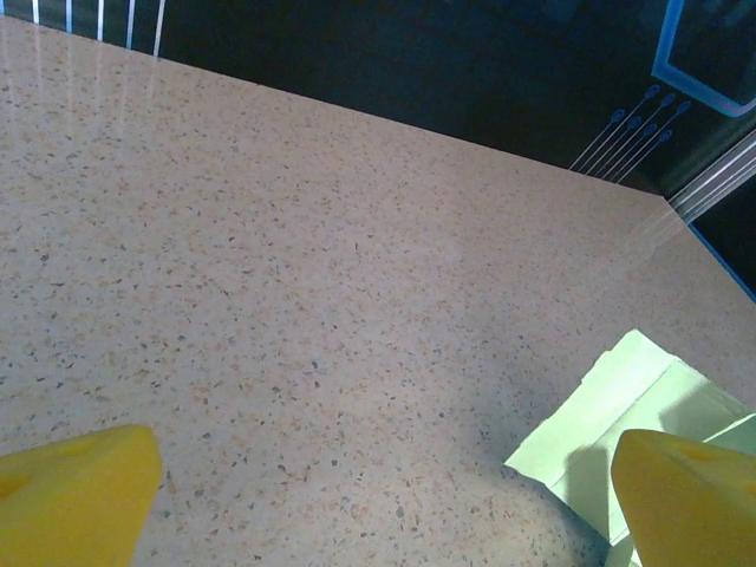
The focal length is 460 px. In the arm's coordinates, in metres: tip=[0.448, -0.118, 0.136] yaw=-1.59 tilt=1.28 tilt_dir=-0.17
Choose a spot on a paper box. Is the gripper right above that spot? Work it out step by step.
Paper box: pixel (644, 408)
Where the gripper would land: below the picture
Gap right in the picture ≈ 0.166 m
Gap up in the picture ≈ 0.075 m
Picture right, in the arm's axes = (cos(yaw), sin(yaw)) = (cos(-1.59), sin(-1.59)) = (-0.019, -1.000)
Picture up, in the arm's axes = (-sin(yaw), cos(yaw)) = (1.000, -0.019)
Move = gap right × picture right + gap up × picture up = 0.166 × (-0.019, -1.000) + 0.075 × (1.000, -0.019) = (0.072, -0.167) m
Target = tip + move = (0.448, -0.118) + (0.072, -0.167) = (0.520, -0.285) m
Length of the move = √(0.072² + (-0.167)²) = 0.182 m
Lined up (within 0.02 m)? 0.182 ≥ 0.02, so no
